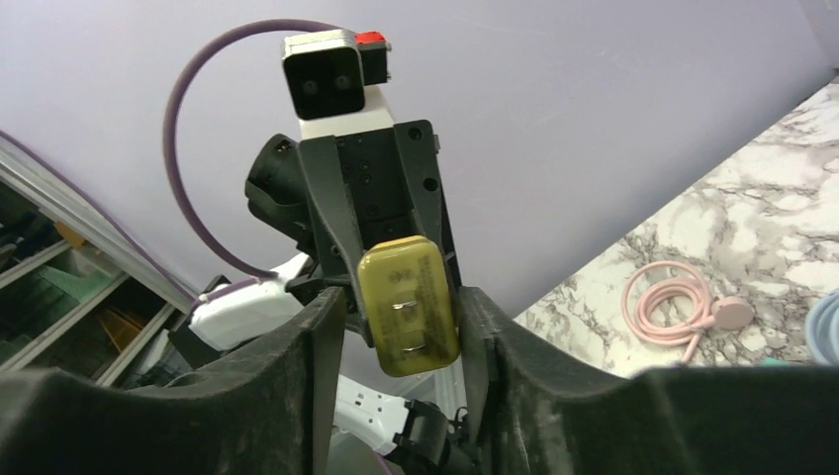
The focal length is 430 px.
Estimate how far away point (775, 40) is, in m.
0.645
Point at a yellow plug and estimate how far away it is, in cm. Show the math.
Position in the image: (406, 296)
Opposite edges: (394, 241), (422, 371)
Apparent span = √((422 - 394)² + (371 - 241)²) = 133 px
True span ≈ 4.3 cm
Depth = focal length × true span / apparent span = 430 × 4.3 / 133 = 13.9 cm
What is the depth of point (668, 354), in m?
0.520
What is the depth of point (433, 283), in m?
0.136
